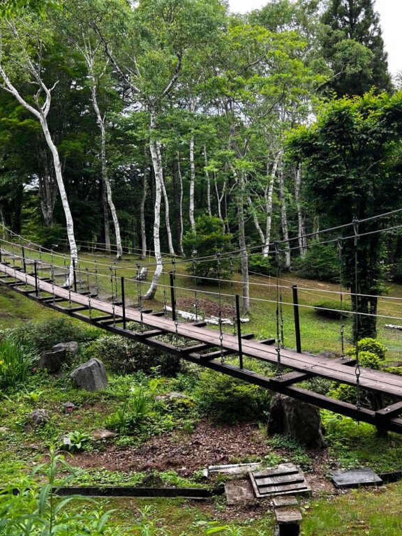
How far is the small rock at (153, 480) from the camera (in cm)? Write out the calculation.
Opposite edges: (141, 482), (164, 484)
Real size: about 22.1 cm
Size in the image = sqrt((164 - 141)^2 + (484 - 482)^2) = 23 px
Focal length: about 450 px
Depth = focal length * real size / size in the image = 450 * 22.1 / 23 = 432.4 cm
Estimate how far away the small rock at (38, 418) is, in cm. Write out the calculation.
Opposite edges: (26, 419), (50, 418)
Real size: about 28.7 cm
Size in the image = sqrt((50 - 26)^2 + (419 - 418)^2) = 24 px
Depth = focal length * real size / size in the image = 450 * 28.7 / 24 = 538.1 cm
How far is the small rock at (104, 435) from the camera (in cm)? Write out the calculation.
Opposite edges: (90, 437), (115, 434)
Real size: about 30.6 cm
Size in the image = sqrt((115 - 90)^2 + (437 - 434)^2) = 25 px
Depth = focal length * real size / size in the image = 450 * 30.6 / 25 = 550.8 cm
